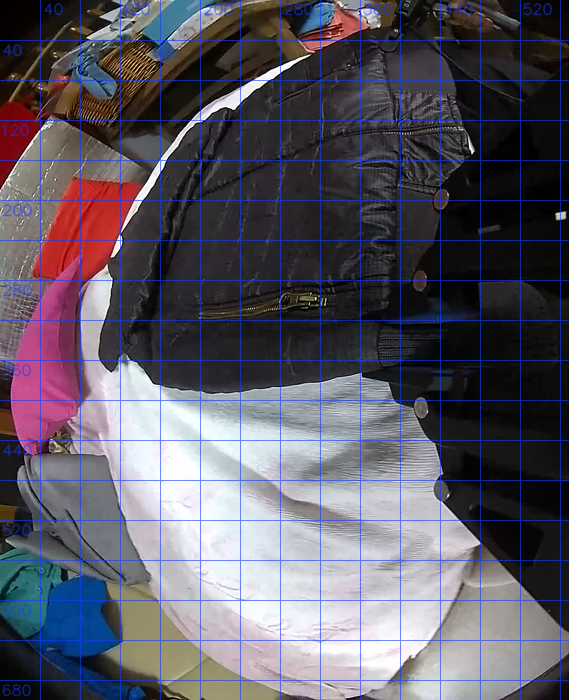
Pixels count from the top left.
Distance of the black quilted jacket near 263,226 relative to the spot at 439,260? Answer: approx. 0.193 m
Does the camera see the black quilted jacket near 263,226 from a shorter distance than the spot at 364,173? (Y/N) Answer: N
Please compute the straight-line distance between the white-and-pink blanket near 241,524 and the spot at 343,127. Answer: approx. 0.376 m
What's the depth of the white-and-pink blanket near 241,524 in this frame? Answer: approx. 0.202 m
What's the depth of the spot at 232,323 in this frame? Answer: approx. 0.221 m
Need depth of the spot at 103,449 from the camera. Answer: approx. 0.435 m
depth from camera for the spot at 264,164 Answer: approx. 0.249 m
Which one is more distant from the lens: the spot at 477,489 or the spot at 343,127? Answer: the spot at 343,127
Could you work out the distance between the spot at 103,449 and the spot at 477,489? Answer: approx. 0.625 m
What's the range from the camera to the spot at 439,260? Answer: approx. 0.069 m
